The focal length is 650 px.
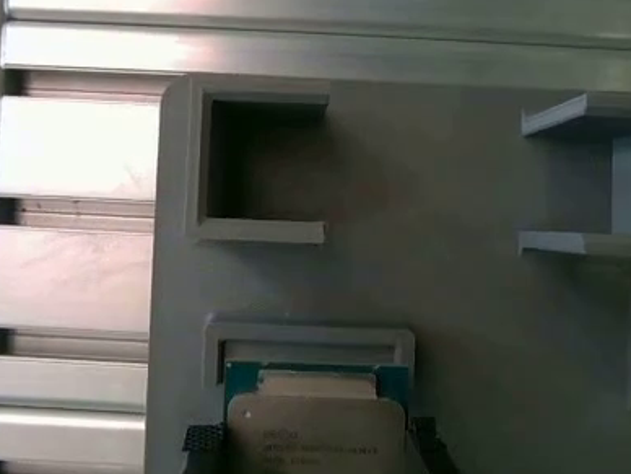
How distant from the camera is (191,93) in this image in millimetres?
151

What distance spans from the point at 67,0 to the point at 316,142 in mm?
90

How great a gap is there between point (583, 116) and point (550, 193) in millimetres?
38

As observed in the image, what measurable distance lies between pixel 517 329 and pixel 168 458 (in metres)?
0.109

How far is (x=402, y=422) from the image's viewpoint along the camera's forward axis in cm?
15.6

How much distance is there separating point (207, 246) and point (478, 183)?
8.2 cm

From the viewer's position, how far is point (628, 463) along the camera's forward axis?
199mm

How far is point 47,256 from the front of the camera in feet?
0.635

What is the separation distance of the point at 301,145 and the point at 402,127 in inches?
1.20

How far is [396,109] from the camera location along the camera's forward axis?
19.1cm

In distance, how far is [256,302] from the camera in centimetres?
19.0

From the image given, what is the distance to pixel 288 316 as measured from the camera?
191mm

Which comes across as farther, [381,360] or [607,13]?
[607,13]

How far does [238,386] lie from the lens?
0.164 metres

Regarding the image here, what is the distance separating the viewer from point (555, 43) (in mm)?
201

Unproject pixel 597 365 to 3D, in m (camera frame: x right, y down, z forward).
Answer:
(0.083, 0.037, 0.198)

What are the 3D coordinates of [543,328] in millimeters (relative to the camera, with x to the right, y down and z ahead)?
(67, 26, 196)

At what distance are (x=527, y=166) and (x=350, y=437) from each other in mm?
95

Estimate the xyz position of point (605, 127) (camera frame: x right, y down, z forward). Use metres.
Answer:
(0.077, -0.029, 0.173)
